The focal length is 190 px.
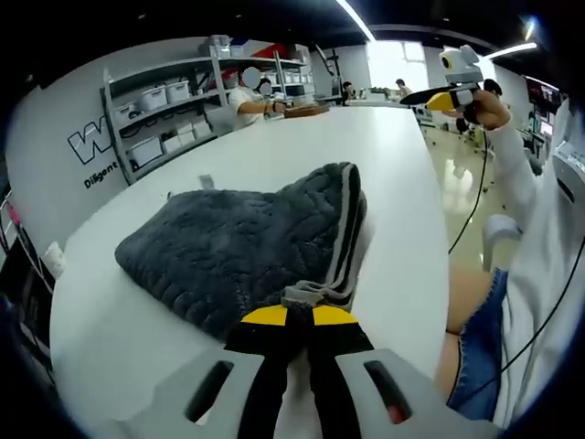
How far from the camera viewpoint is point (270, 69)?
3.16 meters

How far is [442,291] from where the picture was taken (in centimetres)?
12.2

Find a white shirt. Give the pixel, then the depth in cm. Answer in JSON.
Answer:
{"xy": [249, 99], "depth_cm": 159.8}

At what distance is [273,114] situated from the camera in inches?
62.45

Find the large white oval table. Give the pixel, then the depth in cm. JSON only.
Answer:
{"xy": [393, 146], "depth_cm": 44.0}

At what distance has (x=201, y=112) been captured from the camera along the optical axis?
7.650 ft

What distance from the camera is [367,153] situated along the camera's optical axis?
41.2 cm

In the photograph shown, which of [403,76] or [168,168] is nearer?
[168,168]

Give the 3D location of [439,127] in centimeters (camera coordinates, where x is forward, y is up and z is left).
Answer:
(419.1, 276.8, -435.5)

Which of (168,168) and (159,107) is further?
(159,107)

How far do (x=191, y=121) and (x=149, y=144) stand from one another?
2.648 feet

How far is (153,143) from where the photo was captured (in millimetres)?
1714

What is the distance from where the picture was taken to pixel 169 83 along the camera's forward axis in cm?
179.1

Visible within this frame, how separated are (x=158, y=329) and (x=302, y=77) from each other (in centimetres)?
527.2

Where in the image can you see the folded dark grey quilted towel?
[247, 251]

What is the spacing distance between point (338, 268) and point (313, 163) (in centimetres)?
30.4

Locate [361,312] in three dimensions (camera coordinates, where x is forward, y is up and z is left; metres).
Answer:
(0.130, -0.072, -0.050)

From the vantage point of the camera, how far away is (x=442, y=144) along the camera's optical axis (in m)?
3.16

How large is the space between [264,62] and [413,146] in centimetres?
368.1

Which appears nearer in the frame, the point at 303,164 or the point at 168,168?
the point at 303,164
